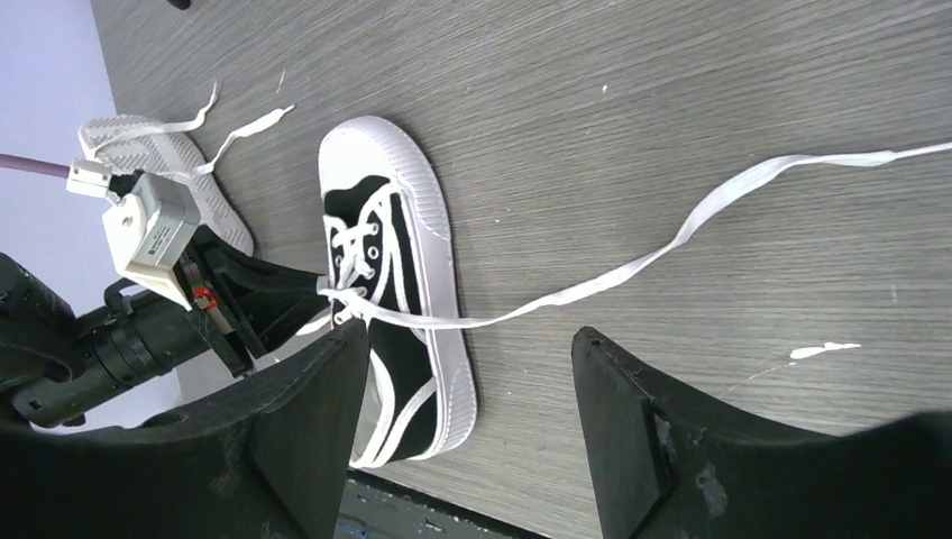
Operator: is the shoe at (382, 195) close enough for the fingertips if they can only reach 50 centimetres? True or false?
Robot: true
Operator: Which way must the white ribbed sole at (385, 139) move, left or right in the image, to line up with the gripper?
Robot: right
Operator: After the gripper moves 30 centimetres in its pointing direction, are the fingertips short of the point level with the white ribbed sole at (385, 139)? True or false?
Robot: false
